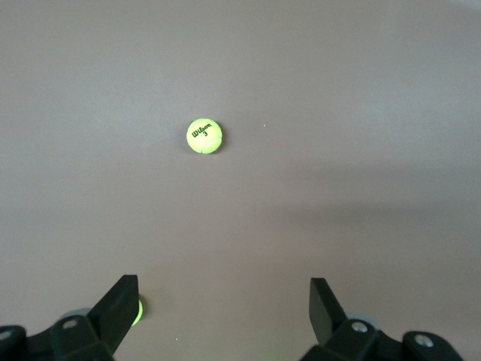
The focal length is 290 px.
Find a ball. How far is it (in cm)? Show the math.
Pixel: (204, 133)
Edge pixels: (186, 136), (222, 136)
Size in pixels = 222 - 186 = 36 px
True size: about 6.7 cm
Depth = focal length * true size / size in pixels = 290 * 6.7 / 36 = 54.0 cm
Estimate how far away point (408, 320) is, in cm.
66.5
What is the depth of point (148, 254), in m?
0.649
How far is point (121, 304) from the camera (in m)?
0.131
